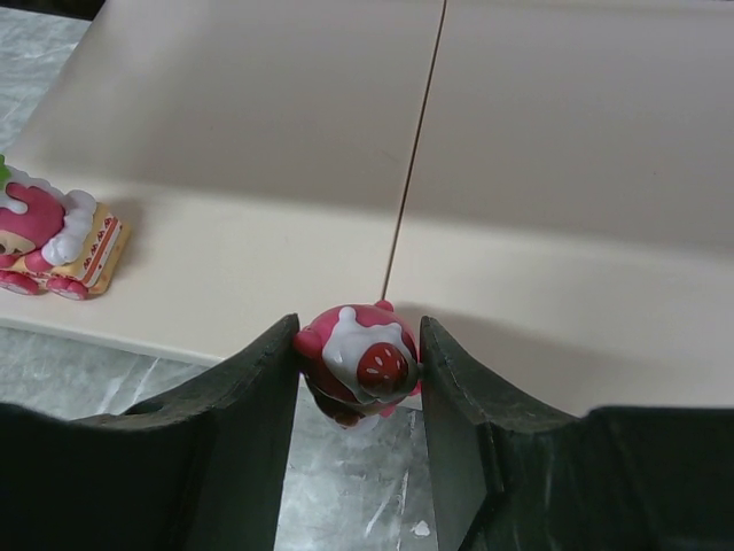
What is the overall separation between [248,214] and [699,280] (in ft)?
0.67

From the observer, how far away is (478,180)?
21.8 cm

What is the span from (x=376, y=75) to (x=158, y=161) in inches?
5.07

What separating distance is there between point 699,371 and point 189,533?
0.609 feet

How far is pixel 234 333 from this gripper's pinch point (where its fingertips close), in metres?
0.07

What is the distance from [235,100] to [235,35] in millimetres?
56

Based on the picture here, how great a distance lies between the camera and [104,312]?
20.7 centimetres

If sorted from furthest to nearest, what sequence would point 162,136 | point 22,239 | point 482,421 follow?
point 162,136
point 22,239
point 482,421

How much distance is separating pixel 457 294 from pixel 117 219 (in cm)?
16.3

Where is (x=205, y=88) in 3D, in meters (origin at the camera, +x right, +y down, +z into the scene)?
(-0.099, -0.107, 0.261)

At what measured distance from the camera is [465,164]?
0.732 ft

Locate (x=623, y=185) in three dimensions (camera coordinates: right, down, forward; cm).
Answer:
(11.6, -4.1, 21.0)

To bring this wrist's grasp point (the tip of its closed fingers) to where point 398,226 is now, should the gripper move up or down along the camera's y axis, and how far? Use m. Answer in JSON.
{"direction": "up", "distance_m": 0.040}

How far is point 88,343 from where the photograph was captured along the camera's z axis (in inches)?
9.10

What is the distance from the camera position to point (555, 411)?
75 millimetres

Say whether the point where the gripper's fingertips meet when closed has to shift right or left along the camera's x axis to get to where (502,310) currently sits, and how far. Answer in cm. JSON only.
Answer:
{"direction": "right", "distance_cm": 5.9}

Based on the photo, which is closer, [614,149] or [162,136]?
[614,149]

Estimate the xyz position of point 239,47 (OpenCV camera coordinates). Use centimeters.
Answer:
(-8.3, -13.7, 27.3)

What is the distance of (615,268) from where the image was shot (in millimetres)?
194

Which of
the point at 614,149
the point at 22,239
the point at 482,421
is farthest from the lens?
the point at 614,149

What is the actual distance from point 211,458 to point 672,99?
0.869 ft

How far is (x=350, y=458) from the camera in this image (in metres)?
0.20

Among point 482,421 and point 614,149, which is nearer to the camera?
point 482,421

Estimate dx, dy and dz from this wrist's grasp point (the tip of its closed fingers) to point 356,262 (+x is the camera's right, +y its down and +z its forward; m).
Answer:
(-0.003, -0.023, 0.057)

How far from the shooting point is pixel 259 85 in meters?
0.26

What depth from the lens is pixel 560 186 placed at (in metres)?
0.21

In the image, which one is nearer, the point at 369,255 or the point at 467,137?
the point at 369,255
